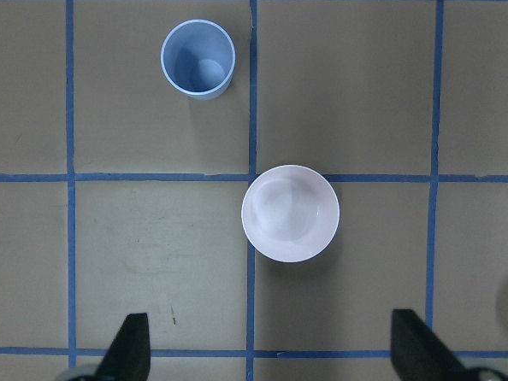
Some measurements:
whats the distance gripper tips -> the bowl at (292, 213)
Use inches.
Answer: 15
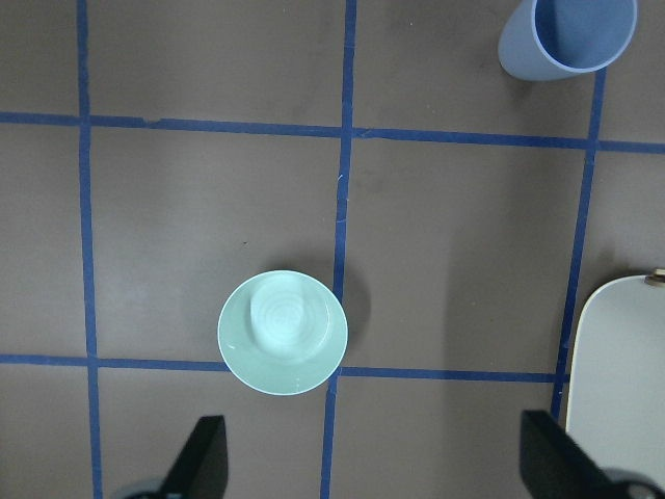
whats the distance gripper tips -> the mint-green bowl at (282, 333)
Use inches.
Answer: 13
